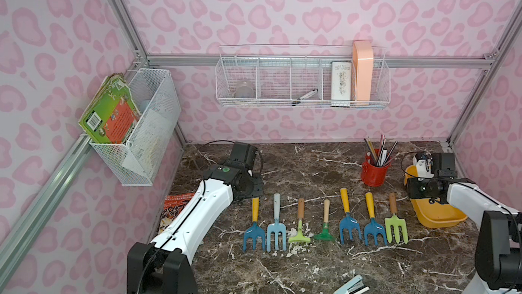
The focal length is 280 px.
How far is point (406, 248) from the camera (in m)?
0.93
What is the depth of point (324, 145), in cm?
122.8
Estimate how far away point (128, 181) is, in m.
0.81
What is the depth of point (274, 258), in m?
0.91
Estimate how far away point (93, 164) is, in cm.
77.6
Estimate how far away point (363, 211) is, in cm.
101.5
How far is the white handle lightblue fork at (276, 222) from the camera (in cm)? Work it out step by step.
Edge pixels: (276, 193), (276, 250)
True span ≈ 20.7 cm
Apparent span = 250 − 193 = 57 px
Depth = focal length × true span / apparent span = 280 × 20.7 / 57 = 101.7 cm
